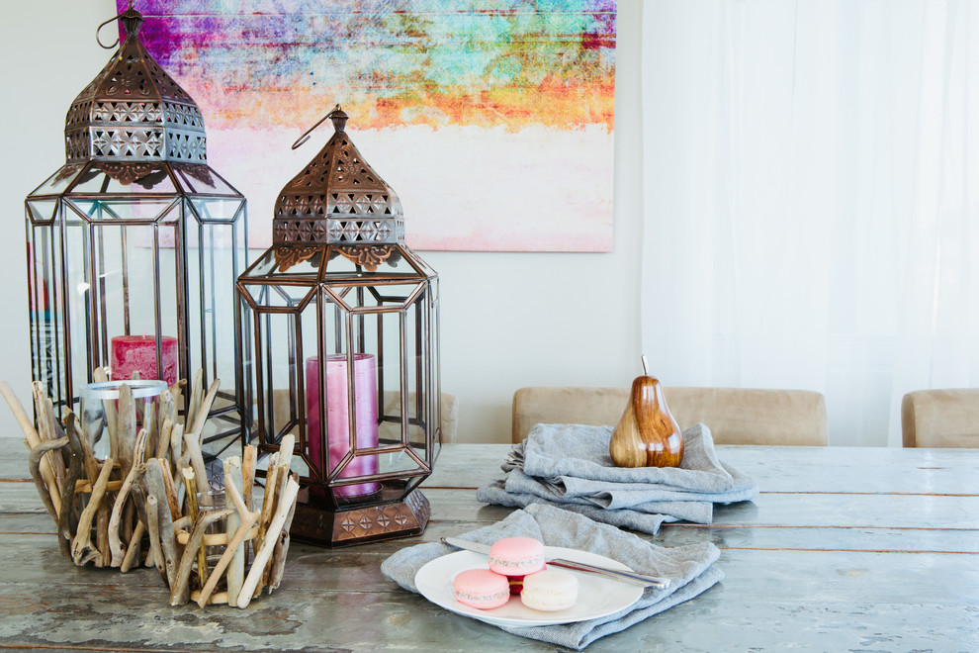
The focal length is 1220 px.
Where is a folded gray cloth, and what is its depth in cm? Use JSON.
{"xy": [614, 487], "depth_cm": 125.5}
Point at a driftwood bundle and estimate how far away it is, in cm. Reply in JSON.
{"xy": [239, 534], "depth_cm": 97.6}
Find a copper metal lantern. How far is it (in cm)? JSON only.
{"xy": [135, 244], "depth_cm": 117.4}
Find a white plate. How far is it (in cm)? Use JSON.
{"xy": [513, 609], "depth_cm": 98.8}
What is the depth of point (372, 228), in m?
1.139
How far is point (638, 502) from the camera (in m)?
1.237
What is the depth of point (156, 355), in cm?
120.6
